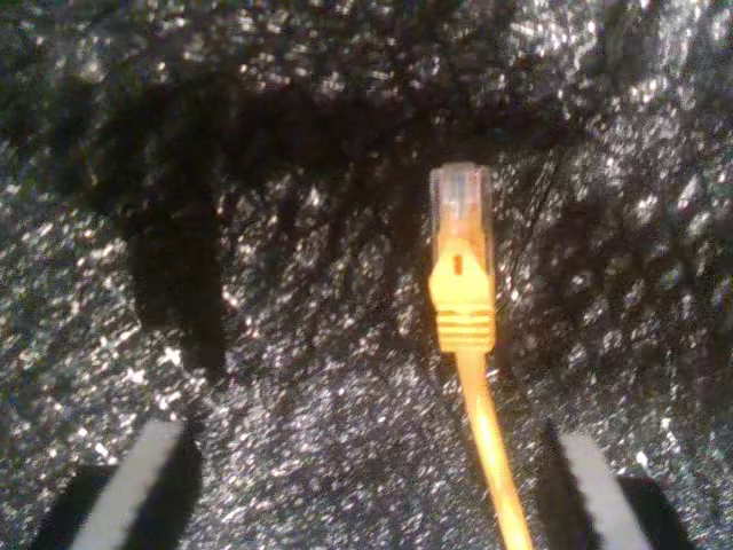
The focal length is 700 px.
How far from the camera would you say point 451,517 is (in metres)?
0.18

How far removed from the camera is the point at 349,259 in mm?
147

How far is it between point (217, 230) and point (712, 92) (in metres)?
0.10

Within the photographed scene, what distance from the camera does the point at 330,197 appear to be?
0.14 meters

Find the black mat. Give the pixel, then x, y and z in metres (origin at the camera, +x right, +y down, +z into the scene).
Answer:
(263, 344), at (-0.025, 0.016, 0.154)

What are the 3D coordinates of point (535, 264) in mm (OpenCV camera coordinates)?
(35, -2, 153)

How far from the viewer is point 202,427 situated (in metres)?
0.16

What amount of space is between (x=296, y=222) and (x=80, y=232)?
0.138ft

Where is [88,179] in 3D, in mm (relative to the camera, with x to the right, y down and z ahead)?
(-55, -18, 134)

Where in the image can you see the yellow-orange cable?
(490, 447)

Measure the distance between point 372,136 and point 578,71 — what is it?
1.63 inches

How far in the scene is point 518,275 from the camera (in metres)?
0.15

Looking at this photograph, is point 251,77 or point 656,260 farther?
point 656,260

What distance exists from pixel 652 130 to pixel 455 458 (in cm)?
9.0

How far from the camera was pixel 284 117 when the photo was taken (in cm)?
13.3

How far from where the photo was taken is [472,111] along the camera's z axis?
0.447 feet

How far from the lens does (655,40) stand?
0.13 meters
